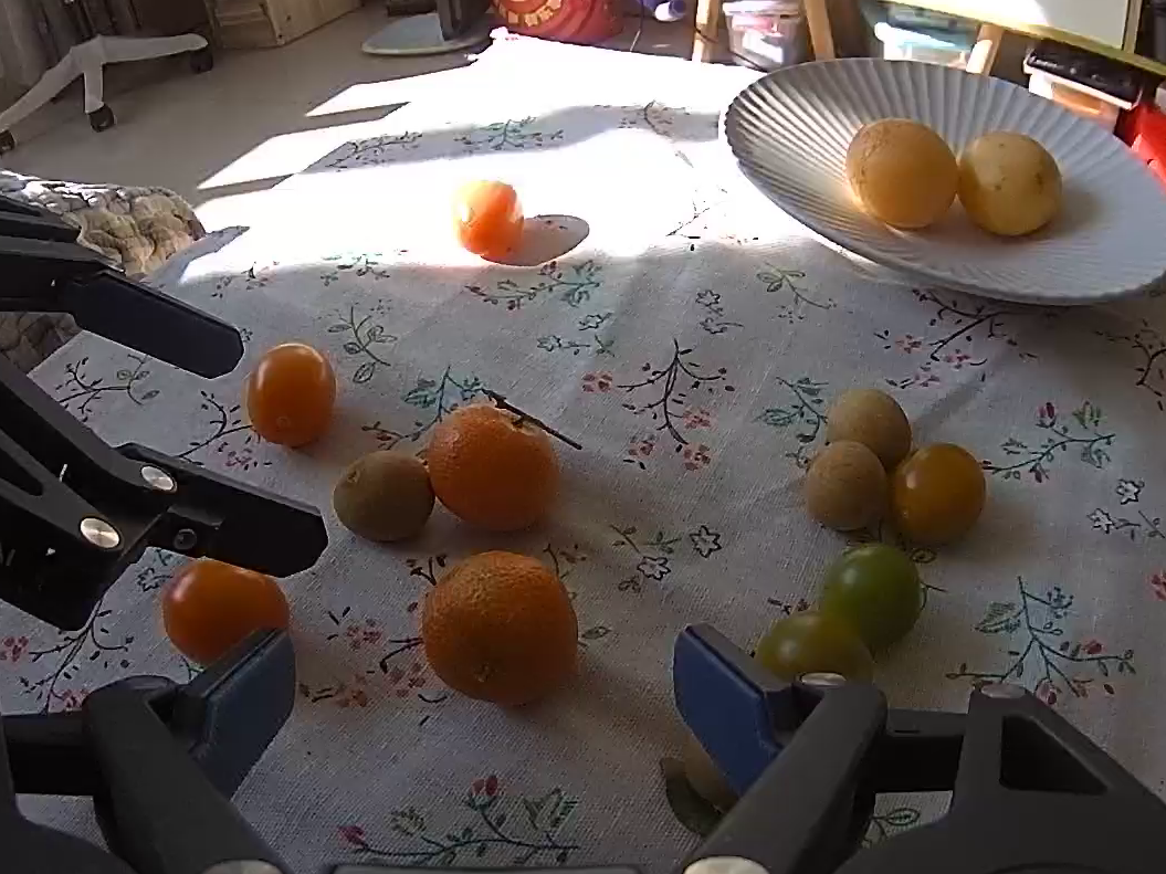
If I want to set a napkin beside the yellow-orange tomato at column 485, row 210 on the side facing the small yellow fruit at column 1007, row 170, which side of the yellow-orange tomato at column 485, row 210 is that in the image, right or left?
right

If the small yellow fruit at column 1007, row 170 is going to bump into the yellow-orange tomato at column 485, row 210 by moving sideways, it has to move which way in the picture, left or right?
left

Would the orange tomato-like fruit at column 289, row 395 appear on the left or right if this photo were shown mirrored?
right

